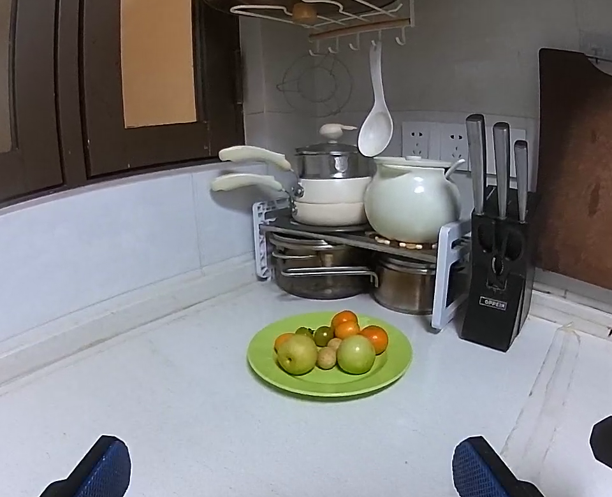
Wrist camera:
<question>Camera-to-point 309,424 range?</question>
<answer>15.1 inches</answer>
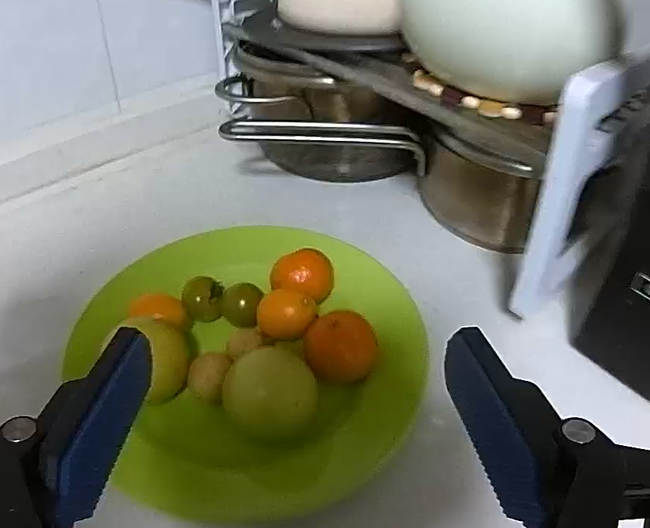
<question>Camera-to-point 303,304 range?</question>
<answer>10.6 inches</answer>
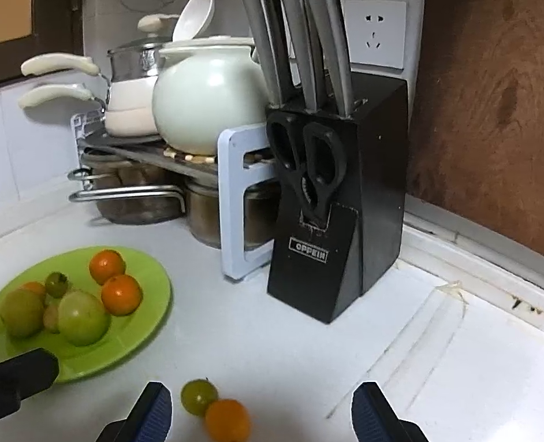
<question>Camera-to-point 22,114 range?</question>
<answer>18.8 inches</answer>
